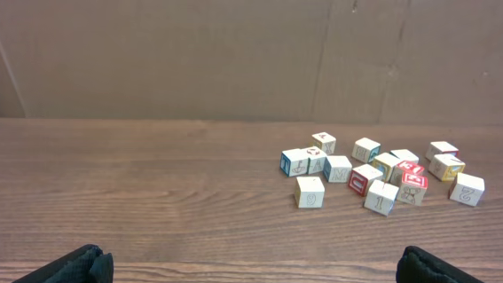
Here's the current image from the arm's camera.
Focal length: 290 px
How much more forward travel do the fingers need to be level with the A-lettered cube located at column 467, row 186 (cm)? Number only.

25.0

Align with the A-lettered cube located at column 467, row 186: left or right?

right

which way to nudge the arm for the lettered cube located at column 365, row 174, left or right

right

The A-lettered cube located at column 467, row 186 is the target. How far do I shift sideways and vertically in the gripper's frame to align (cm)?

right 29.2, down 12.3

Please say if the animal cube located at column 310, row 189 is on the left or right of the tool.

right

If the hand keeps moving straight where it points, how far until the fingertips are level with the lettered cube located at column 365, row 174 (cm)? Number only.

27.0

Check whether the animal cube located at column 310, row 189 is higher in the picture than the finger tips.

yes

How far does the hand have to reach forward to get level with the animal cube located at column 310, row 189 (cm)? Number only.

23.7

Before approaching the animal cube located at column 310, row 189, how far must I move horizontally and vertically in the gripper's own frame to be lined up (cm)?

right 8.1, down 11.9

